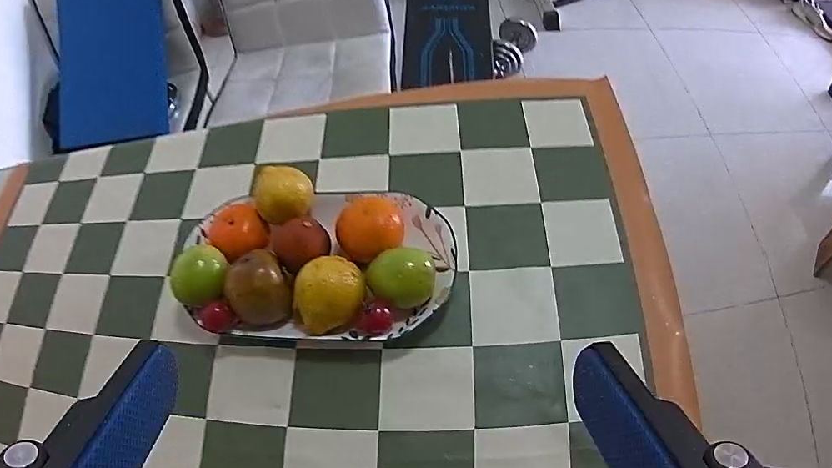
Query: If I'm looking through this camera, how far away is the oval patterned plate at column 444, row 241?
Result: Approximately 18.7 inches.
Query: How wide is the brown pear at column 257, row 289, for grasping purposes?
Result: My estimate is 2.2 inches.
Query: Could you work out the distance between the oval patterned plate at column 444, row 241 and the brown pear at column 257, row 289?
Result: Around 6.9 inches.
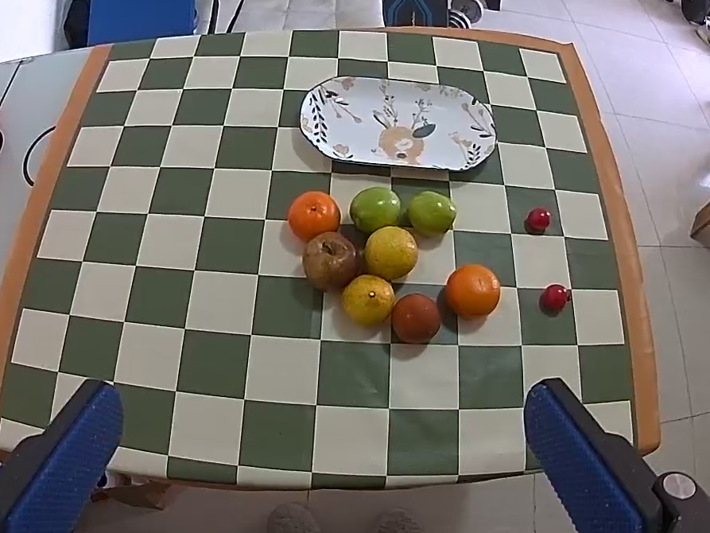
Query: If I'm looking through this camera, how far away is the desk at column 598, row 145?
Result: Approximately 26.7 inches.
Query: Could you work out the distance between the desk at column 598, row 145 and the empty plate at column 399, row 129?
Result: Around 12.9 inches.
